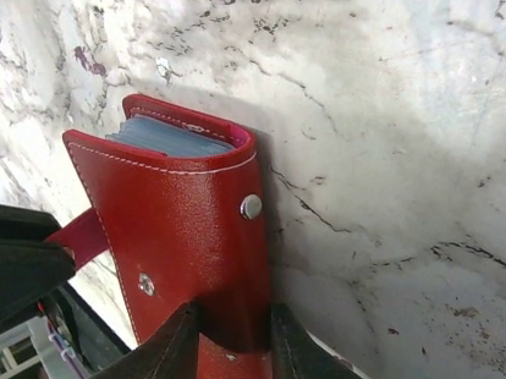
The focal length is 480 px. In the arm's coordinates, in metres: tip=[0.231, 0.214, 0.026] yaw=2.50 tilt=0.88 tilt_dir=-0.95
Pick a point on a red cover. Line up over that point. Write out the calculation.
Red cover: at (175, 228)
Where the gripper would land: (238, 313)
Gap right in the image ≈ -0.011 m
Gap up in the image ≈ 0.032 m
Image right, in the arm's axes = (cos(yaw), sin(yaw)) = (cos(2.50), sin(2.50)) = (-0.801, 0.598)
Image up, in the arm's axes = (-sin(yaw), cos(yaw)) = (-0.598, -0.801)
Move = gap right · image right + gap up · image up = -0.011 · (-0.801, 0.598) + 0.032 · (-0.598, -0.801) = (-0.010, -0.032) m
Goal = tip + move = (0.231, 0.214) + (-0.010, -0.032) = (0.221, 0.182) m
Length of the move = √((-0.010)² + (-0.032)²) = 0.034 m
Lined up before the move (within 0.02 m)? 0.034 ≥ 0.02, so no
